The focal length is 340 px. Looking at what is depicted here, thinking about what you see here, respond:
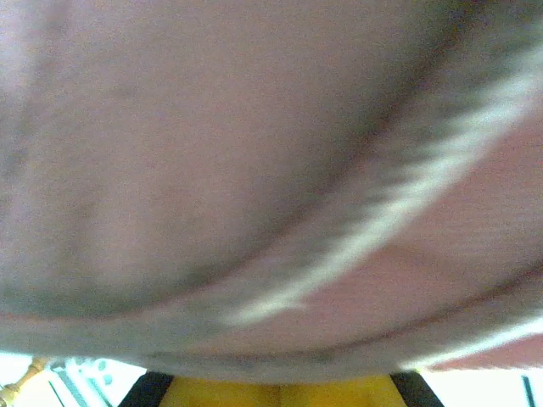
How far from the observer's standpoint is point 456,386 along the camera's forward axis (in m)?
0.171

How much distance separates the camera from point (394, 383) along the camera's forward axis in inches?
2.29

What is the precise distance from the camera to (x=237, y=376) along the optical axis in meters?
0.061

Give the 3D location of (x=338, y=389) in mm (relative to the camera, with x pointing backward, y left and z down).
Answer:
(-59, -12, 32)

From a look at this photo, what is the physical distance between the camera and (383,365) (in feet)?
0.200

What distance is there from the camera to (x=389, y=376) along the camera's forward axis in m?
0.061

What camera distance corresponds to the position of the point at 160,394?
5.6 centimetres

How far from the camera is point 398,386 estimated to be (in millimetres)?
57

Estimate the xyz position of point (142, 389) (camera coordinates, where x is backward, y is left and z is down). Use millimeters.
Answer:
(-57, 22, 31)

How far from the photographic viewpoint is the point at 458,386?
171 mm

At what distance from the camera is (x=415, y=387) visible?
0.184 ft

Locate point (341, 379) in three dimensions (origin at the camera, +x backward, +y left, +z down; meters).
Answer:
(-0.059, -0.012, 0.031)
